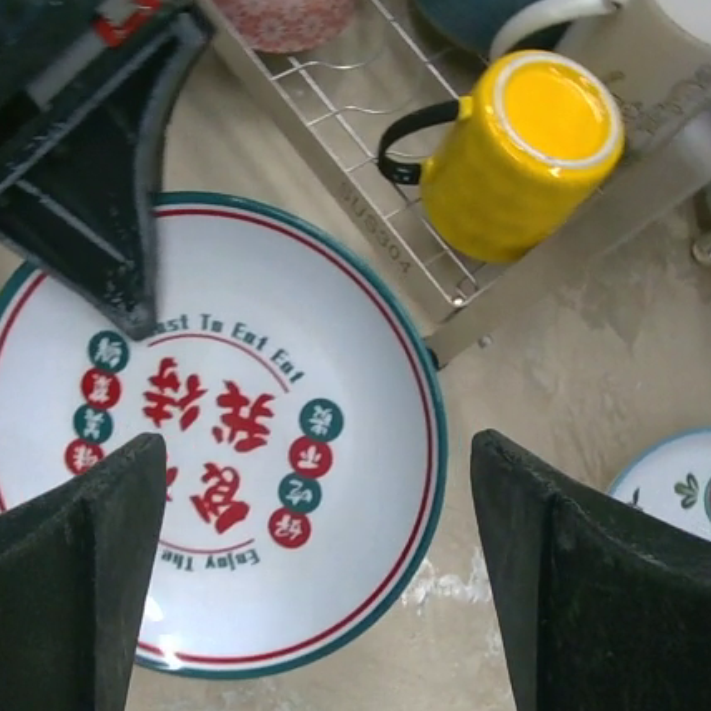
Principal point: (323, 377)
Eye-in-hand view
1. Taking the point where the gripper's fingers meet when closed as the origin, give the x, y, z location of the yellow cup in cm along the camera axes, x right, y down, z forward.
(10.6, -13.5, 17.2)
